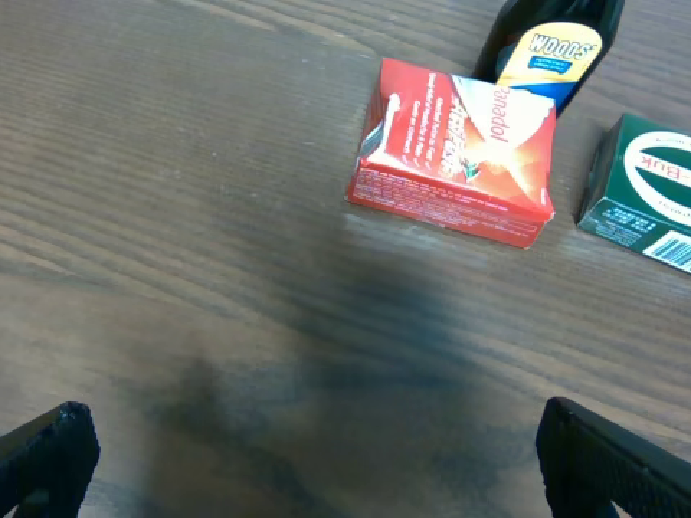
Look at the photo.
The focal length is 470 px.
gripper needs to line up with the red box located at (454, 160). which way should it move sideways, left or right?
Right
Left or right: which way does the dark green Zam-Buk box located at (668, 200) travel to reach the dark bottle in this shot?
Left
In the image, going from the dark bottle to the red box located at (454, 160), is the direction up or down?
Down
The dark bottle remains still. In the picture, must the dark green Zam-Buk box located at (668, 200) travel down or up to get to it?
Up
